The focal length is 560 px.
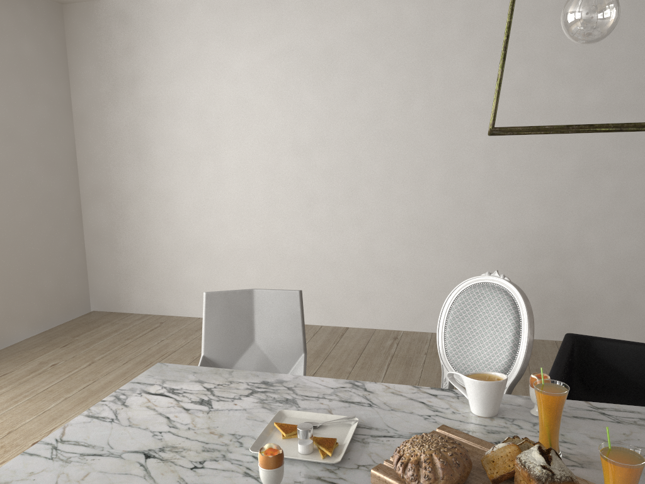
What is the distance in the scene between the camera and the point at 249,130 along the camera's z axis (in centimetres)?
395

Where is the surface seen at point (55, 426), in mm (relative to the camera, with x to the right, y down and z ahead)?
(-1247, 865, 2612)

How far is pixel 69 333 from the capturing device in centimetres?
398

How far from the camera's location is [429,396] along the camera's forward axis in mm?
1511

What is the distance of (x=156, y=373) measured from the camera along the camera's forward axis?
67.6 inches

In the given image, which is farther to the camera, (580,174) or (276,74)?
(276,74)

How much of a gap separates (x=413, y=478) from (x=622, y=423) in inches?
25.1

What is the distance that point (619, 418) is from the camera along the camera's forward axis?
1364mm

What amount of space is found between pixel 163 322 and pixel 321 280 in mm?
1248

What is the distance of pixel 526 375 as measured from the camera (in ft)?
10.1

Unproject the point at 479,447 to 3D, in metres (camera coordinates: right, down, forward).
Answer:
(0.34, 0.44, 1.20)

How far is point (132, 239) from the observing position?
435 cm

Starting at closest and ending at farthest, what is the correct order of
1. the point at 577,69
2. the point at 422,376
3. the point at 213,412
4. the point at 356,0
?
1. the point at 213,412
2. the point at 422,376
3. the point at 577,69
4. the point at 356,0

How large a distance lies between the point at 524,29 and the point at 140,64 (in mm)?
2650

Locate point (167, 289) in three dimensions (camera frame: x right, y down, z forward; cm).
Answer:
(-121, 37, 434)

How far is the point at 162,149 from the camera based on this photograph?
4.16 metres

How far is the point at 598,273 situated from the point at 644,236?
0.34m

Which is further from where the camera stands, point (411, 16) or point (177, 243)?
point (177, 243)

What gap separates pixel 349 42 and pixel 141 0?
1580 millimetres

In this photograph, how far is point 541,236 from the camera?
11.6 ft

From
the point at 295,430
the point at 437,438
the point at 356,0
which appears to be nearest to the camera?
the point at 437,438

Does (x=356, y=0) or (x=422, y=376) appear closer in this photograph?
(x=422, y=376)

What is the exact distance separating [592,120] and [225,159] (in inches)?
95.4
